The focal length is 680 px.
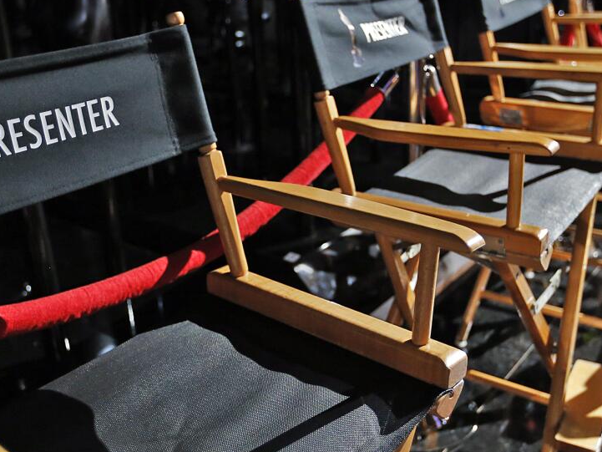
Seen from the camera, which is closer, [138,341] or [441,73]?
[138,341]

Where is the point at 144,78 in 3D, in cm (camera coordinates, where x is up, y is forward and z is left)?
(22, 102, 24)

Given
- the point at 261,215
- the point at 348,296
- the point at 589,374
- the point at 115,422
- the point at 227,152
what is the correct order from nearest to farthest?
the point at 115,422
the point at 261,215
the point at 589,374
the point at 348,296
the point at 227,152

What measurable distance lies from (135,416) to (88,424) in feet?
0.19

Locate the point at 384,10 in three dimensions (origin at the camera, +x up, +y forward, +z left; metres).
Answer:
(0.47, 1.47, -0.18)

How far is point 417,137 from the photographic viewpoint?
1.19 meters

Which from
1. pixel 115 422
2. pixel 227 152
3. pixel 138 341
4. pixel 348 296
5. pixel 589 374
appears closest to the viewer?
pixel 115 422

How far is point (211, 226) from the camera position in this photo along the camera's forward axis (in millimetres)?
2350

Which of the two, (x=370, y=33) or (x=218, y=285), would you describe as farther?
(x=370, y=33)

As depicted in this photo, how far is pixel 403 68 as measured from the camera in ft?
8.27

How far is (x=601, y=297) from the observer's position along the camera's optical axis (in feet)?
7.49

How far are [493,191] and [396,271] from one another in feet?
0.90

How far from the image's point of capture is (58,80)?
3.06ft

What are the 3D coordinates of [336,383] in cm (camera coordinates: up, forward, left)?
(-20, 89, -5)

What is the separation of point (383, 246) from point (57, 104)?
583 mm

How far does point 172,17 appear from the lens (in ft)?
3.39

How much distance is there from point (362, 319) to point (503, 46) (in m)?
1.08

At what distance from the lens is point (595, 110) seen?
1403 mm

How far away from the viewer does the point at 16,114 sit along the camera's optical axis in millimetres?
900

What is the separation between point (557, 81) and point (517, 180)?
1.24 metres

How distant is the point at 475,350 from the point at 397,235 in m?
1.28

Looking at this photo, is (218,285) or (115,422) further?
(218,285)

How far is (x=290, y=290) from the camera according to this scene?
3.41ft
